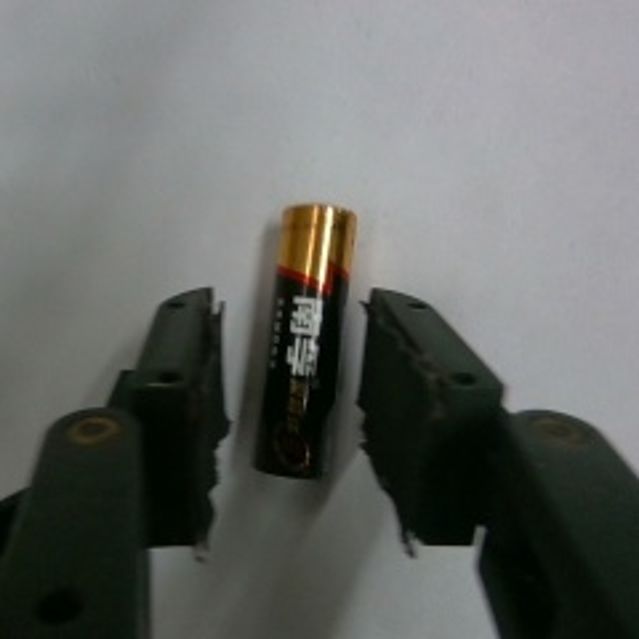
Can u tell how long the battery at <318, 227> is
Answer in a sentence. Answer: I'd say 4.8 centimetres.
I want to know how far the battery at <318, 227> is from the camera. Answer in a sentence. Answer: The camera is 10.6 centimetres from the battery at <318, 227>.
